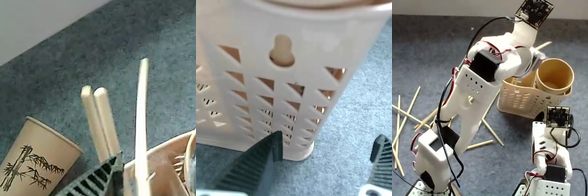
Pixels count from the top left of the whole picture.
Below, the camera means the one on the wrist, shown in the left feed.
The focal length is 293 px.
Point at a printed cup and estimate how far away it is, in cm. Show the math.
Location: (29, 170)
Edge pixels: (6, 156), (55, 186)
Size in pixels = √((55 - 6)² + (186 - 156)²) = 57 px
Physical size ≈ 5.9 cm
Distance from the camera = focal length × physical size / size in pixels = 293 × 5.9 / 57 = 30.3 cm
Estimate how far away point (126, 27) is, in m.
0.449
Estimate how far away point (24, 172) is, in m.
0.296
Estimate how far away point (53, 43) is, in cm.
44.0
